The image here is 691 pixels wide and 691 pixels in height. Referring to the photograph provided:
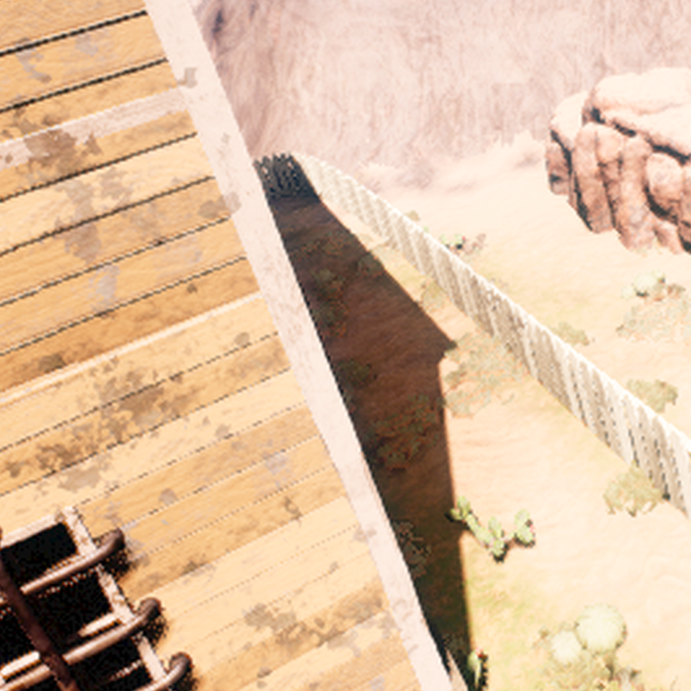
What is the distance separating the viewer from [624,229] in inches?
464

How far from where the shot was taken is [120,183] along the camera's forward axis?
3902mm

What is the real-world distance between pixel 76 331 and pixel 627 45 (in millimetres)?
14764

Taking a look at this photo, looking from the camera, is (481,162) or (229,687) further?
(481,162)

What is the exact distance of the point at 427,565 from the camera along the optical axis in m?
8.06

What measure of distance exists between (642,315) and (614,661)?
15.8 feet

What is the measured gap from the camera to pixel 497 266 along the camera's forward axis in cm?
1275

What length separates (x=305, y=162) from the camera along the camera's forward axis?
723 inches

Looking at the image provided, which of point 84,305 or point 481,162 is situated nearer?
point 84,305

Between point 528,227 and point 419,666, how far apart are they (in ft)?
30.9

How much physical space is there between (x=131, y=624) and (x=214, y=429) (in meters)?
1.06

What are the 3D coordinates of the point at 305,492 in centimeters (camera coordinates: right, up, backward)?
(-17, -75, -479)

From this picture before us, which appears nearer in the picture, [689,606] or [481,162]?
[689,606]

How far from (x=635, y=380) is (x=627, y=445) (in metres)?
1.45

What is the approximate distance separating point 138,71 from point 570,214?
35.8 ft

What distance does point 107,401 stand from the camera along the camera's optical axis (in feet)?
14.1

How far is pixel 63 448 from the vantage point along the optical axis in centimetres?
435

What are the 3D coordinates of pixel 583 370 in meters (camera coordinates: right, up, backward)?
(2.40, -0.22, -8.13)

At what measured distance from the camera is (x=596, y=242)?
1234 cm

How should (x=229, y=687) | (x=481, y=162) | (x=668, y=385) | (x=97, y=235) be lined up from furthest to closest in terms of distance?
(x=481, y=162)
(x=668, y=385)
(x=229, y=687)
(x=97, y=235)

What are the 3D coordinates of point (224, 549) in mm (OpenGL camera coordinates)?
(-578, -1023, -4794)

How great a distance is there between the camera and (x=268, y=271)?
4.21 meters

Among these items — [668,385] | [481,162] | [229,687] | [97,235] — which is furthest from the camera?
[481,162]
